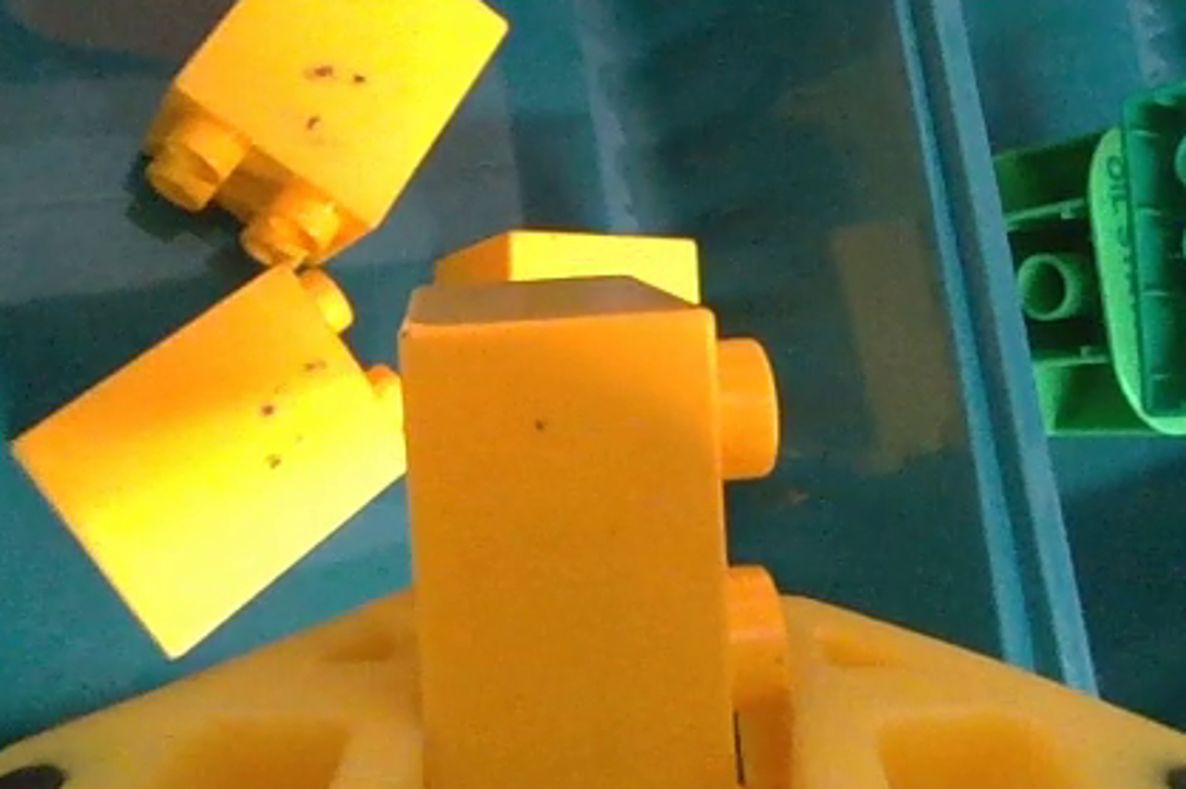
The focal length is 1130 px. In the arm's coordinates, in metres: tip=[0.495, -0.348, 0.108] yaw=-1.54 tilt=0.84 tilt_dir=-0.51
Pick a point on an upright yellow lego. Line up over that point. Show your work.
Upright yellow lego: at (551, 577)
Going straight down, the gripper lands at: (310, 587)
Gap right in the picture: about -0.018 m, ignoring height (the point only appears right of the landing spot because of the viewpoint)
Gap up in the picture: about 0.008 m
Picture right, in the arm's axes = (cos(yaw), sin(yaw)) = (cos(-1.54), sin(-1.54)) = (0.031, -1.000)
Picture up, in the arm's axes = (-sin(yaw), cos(yaw)) = (1.000, 0.031)
Move = gap right * picture right + gap up * picture up = -0.018 * (0.031, -1.000) + 0.008 * (1.000, 0.031) = (0.007, 0.018) m
New position = tip + move = (0.495, -0.348) + (0.007, 0.018) = (0.502, -0.330) m
Length of the move = sqrt(0.007^2 + 0.018^2) = 0.019 m
Lined up to begin with (within 0.02 m)? 0.019 < 0.02, so yes
